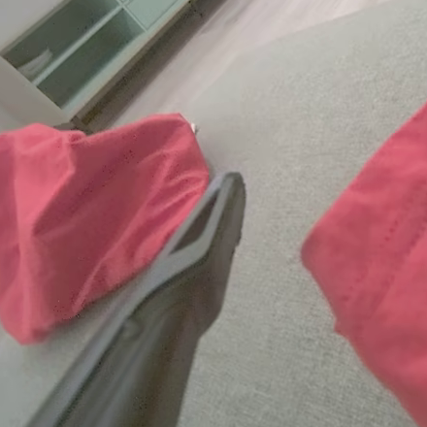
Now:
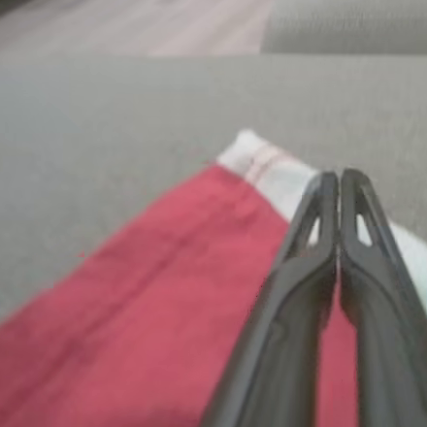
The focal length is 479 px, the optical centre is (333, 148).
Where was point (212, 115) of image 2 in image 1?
out of view
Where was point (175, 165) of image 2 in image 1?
out of view
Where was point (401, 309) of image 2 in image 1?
on the gripper
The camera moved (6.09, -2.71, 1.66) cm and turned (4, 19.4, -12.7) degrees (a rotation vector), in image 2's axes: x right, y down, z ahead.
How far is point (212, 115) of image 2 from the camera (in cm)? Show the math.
In image 1: out of view, so can't triangulate
Depth ≈ 30.0 cm
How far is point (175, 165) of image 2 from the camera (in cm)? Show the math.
In image 1: out of view, so can't triangulate
Depth ≈ 25.7 cm
